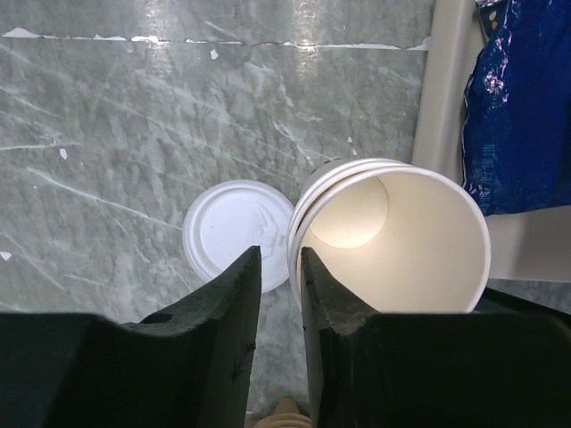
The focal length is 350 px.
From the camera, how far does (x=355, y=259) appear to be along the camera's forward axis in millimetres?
247

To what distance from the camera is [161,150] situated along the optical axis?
0.277 metres

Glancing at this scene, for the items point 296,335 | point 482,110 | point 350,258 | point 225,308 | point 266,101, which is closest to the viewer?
point 225,308

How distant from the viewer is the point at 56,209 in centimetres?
28.7

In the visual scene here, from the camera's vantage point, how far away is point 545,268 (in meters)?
0.285

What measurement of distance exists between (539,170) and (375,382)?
24.0 centimetres

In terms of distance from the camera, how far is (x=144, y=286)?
1.010 feet

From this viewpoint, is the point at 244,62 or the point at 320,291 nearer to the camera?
the point at 320,291

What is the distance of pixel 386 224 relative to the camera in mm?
255

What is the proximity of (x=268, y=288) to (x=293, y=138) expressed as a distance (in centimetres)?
12.4

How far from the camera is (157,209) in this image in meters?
0.290

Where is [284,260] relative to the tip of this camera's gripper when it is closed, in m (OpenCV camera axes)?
(-0.001, 0.021, 0.137)

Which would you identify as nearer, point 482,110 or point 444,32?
point 482,110

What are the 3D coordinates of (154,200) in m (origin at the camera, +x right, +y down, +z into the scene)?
(-0.113, -0.010, 0.288)

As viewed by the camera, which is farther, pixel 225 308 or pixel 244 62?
pixel 244 62

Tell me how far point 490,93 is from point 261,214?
6.88 inches

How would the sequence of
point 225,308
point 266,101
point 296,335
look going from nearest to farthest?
1. point 225,308
2. point 266,101
3. point 296,335

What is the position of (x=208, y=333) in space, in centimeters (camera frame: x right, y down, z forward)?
(-1.7, 2.4, 6.9)

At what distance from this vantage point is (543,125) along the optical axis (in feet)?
0.702

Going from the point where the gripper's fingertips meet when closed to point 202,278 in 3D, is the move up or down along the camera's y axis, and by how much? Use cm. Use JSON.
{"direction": "down", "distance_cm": 3.7}

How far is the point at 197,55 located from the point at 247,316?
213 millimetres

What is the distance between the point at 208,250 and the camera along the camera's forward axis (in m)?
0.286

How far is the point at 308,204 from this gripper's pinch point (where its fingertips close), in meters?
0.028

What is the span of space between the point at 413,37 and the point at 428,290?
0.626 ft

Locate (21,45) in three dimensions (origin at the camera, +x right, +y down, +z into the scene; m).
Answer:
(-0.198, -0.121, 0.254)

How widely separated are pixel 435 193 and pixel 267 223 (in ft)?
0.479

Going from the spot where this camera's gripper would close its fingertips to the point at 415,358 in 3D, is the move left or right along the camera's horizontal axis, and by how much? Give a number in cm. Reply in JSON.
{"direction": "right", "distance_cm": 1.6}
